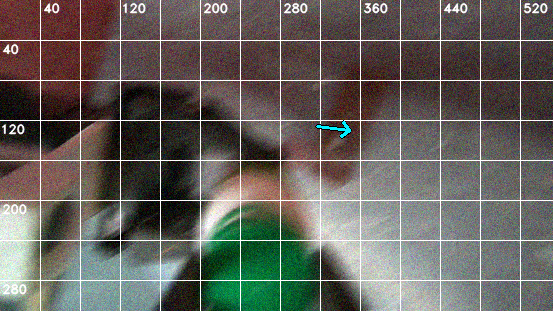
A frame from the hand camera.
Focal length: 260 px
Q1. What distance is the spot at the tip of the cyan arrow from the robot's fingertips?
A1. About 19.0 centimetres from the spot at the tip of the cyan arrow.

